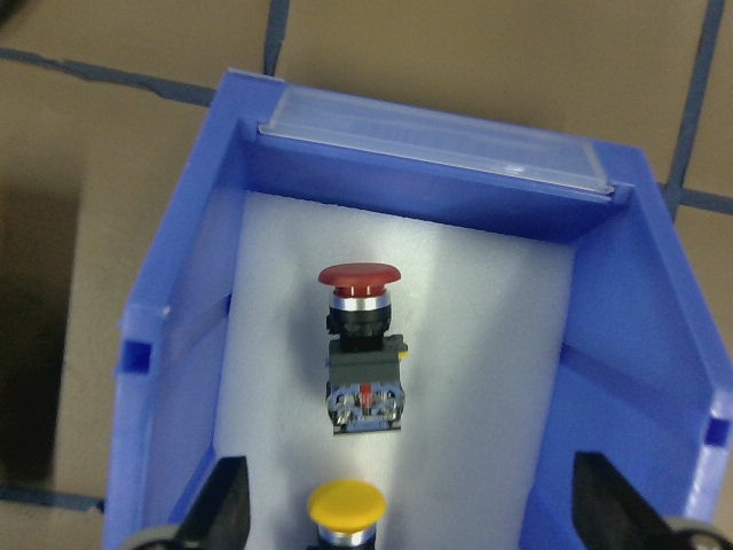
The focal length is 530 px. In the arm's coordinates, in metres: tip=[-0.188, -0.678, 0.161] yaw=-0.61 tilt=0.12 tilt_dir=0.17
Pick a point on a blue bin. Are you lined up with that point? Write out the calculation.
Blue bin: pixel (643, 395)
Going straight down, the gripper lands at: (379, 393)
Gap right in the picture ≈ 0.104 m
Gap up in the picture ≈ 0.005 m
Picture right, in the arm's axes = (cos(yaw), sin(yaw)) = (cos(-0.61), sin(-0.61)) = (0.820, -0.573)
Picture up, in the arm's axes = (-sin(yaw), cos(yaw)) = (0.573, 0.820)
Move = gap right × picture right + gap up × picture up = 0.104 × (0.820, -0.573) + 0.005 × (0.573, 0.820) = (0.088, -0.055) m
New position = tip + move = (-0.188, -0.678) + (0.088, -0.055) = (-0.100, -0.733) m
Distance to move = √(0.088² + (-0.055)²) = 0.104 m
Lined up (within 0.02 m)? 0.104 ≥ 0.02, so no
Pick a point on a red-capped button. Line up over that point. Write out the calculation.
Red-capped button: pixel (355, 280)
Going straight down, the gripper lands at: (379, 393)
Gap right in the picture ≈ -0.010 m
Gap up in the picture ≈ 0.054 m
Picture right, in the arm's axes = (cos(yaw), sin(yaw)) = (cos(-0.61), sin(-0.61)) = (0.820, -0.573)
Picture up, in the arm's axes = (-sin(yaw), cos(yaw)) = (0.573, 0.820)
Move = gap right × picture right + gap up × picture up = -0.010 × (0.820, -0.573) + 0.054 × (0.573, 0.820) = (0.023, 0.050) m
New position = tip + move = (-0.188, -0.678) + (0.023, 0.050) = (-0.165, -0.628) m
Distance to move = √(0.023² + 0.050²) = 0.055 m
Lined up to begin with (within 0.02 m)? 0.055 ≥ 0.02, so no
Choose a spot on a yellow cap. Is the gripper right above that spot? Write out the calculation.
Yellow cap: pixel (347, 507)
Going straight down, the gripper lands at: (379, 393)
Gap right in the picture ≈ -0.015 m
Gap up in the picture ≈ -0.061 m
Picture right, in the arm's axes = (cos(yaw), sin(yaw)) = (cos(-0.61), sin(-0.61)) = (0.820, -0.573)
Picture up, in the arm's axes = (-sin(yaw), cos(yaw)) = (0.573, 0.820)
Move = gap right × picture right + gap up × picture up = -0.015 × (0.820, -0.573) + (-0.061) × (0.573, 0.820) = (-0.047, -0.041) m
New position = tip + move = (-0.188, -0.678) + (-0.047, -0.041) = (-0.235, -0.719) m
Distance to move = √((-0.047)² + (-0.041)²) = 0.062 m
Lined up (within 0.02 m)? 0.062 ≥ 0.02, so no
